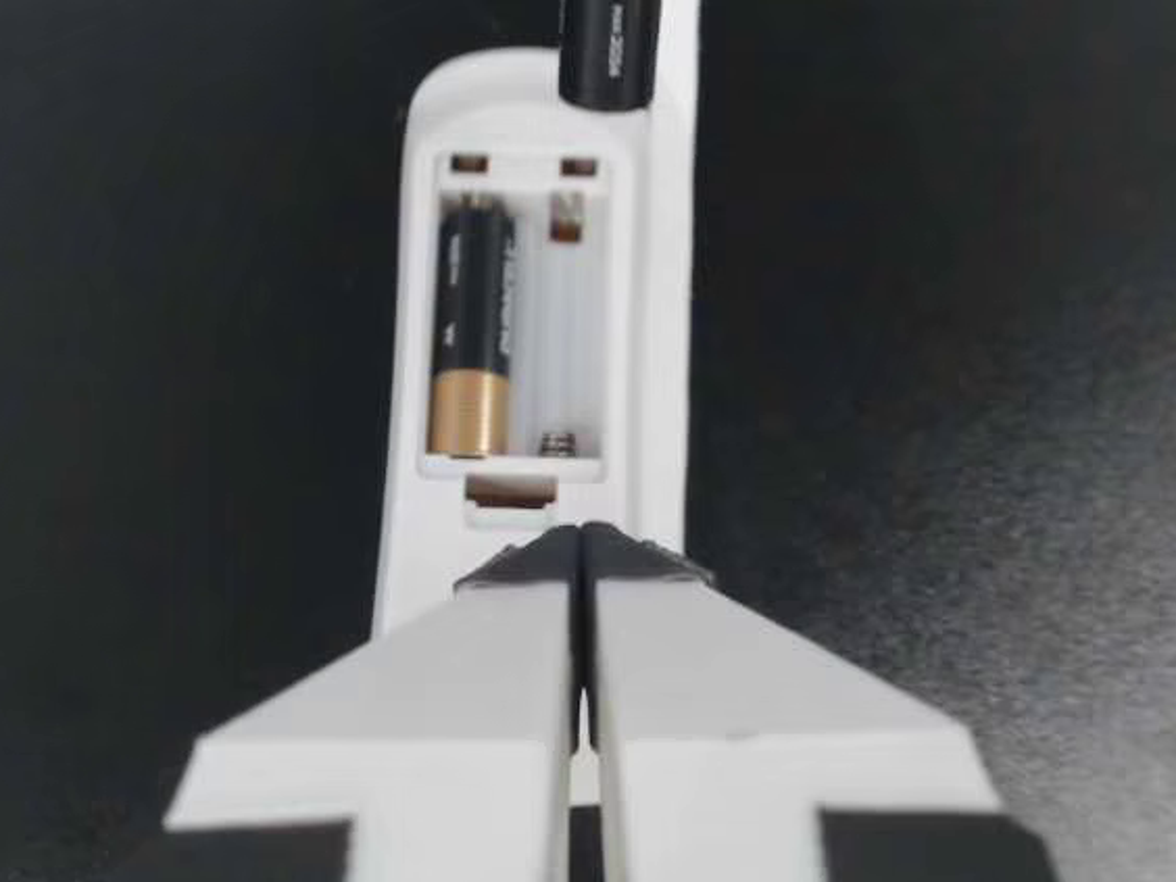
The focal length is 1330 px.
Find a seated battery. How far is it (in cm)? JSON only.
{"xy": [474, 326], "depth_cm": 23.2}
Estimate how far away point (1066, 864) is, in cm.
23.9
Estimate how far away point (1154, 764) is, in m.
0.243
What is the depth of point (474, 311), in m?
0.233
